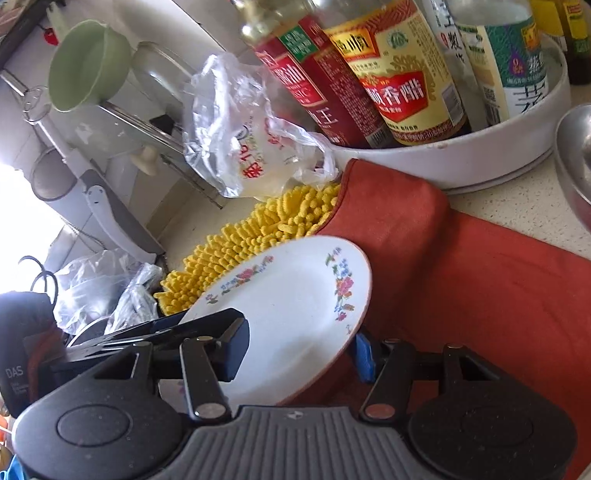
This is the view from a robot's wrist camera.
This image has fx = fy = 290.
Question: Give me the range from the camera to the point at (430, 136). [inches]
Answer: ~6.8 in

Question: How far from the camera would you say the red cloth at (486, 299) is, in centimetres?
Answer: ~14.3 cm

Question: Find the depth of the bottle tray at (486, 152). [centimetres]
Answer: ~15.4 cm

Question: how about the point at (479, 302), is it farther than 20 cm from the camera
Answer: no

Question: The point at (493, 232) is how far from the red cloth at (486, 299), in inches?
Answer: ~1.9 in

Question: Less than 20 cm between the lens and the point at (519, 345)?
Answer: yes

